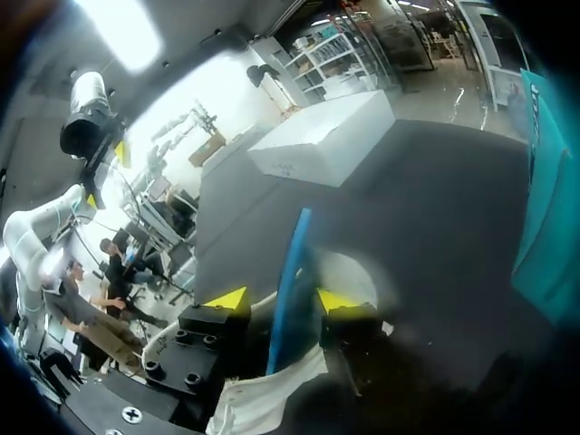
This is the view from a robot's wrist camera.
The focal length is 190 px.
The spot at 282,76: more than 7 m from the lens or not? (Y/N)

N

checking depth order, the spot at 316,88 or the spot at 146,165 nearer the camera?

the spot at 146,165

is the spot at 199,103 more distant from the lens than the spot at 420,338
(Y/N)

Y

